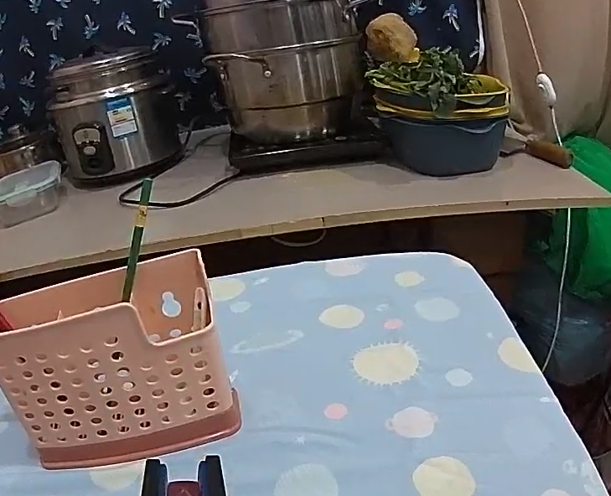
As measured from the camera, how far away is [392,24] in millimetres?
955

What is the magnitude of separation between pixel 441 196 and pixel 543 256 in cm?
32.9

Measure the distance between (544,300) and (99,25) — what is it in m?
1.15

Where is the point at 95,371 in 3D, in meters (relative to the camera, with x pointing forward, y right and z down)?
(0.356, -0.155, 0.090)

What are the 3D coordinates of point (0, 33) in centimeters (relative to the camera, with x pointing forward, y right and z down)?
(106.4, -71.0, -58.0)

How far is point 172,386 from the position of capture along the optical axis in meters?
0.38

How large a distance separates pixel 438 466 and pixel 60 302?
32.9cm

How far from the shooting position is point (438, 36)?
3.584 feet

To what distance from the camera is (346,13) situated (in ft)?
2.79

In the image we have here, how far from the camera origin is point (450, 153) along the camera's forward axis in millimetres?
810

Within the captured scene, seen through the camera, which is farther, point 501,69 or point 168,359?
point 501,69

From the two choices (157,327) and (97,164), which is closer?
(157,327)

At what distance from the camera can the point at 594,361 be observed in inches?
40.70

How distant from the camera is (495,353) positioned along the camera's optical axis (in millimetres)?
474

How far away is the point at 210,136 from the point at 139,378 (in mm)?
947

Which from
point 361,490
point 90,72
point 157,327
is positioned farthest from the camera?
point 90,72

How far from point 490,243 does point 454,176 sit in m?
0.14

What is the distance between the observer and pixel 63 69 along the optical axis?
904mm

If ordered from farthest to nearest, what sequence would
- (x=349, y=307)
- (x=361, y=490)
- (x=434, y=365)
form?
(x=349, y=307) → (x=434, y=365) → (x=361, y=490)

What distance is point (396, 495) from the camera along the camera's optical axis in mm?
340

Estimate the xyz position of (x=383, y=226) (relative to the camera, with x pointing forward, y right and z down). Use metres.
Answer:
(0.813, 0.123, -0.036)

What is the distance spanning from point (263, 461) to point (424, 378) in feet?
0.54

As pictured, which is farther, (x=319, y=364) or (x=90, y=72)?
(x=90, y=72)
